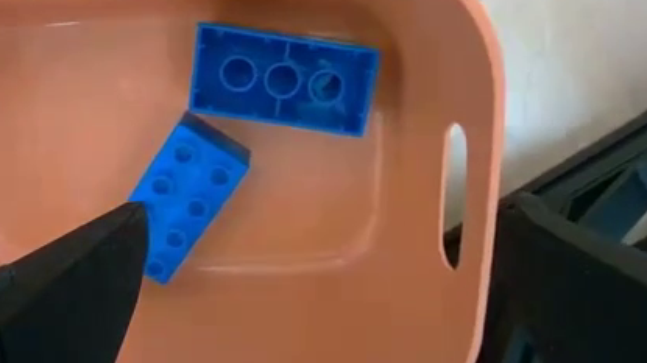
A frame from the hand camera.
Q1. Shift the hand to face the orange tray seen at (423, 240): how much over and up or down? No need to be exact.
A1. right 4 cm and down 4 cm

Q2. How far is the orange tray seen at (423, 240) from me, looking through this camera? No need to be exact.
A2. around 17 cm

